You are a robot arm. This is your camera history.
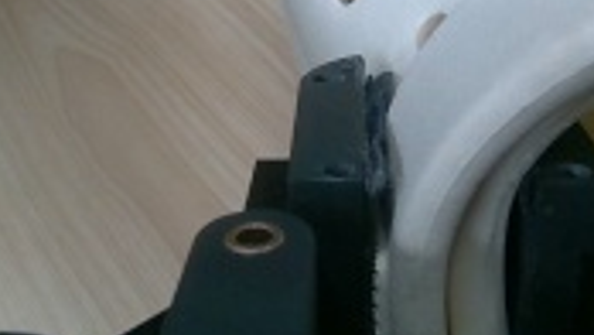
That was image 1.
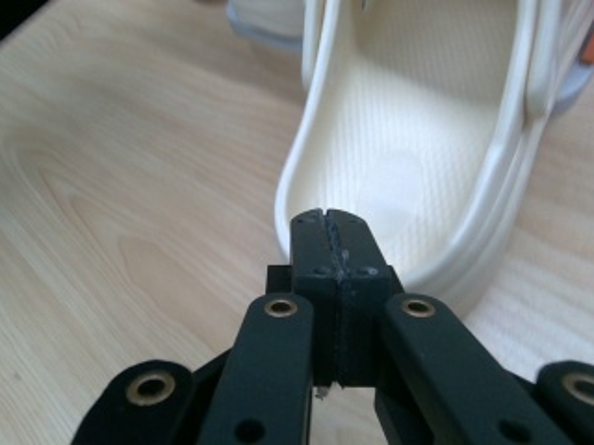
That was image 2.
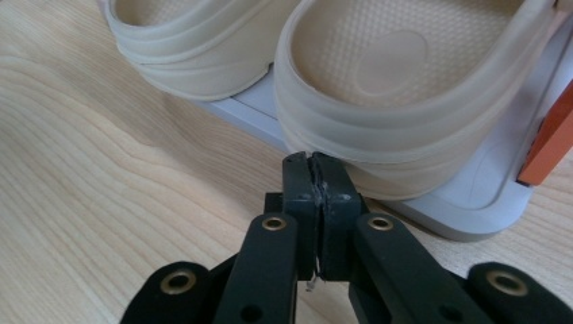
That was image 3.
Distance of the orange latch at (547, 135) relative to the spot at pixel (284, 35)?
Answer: I'd say 10.4 cm.
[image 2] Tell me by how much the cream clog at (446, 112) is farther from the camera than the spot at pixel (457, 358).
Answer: 13.8 cm.
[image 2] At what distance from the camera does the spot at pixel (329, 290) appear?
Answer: Approximately 7.8 cm.
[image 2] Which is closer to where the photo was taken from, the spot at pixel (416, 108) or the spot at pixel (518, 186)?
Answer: The spot at pixel (518, 186).
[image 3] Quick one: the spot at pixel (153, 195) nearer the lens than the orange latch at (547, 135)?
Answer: nope
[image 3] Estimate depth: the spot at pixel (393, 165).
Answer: 9.4 cm from the camera.
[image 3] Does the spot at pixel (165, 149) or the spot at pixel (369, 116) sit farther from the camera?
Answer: The spot at pixel (165, 149) is more distant.
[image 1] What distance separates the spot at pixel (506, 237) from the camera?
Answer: Around 8.1 cm.
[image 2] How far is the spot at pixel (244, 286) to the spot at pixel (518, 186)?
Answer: approx 12.9 cm
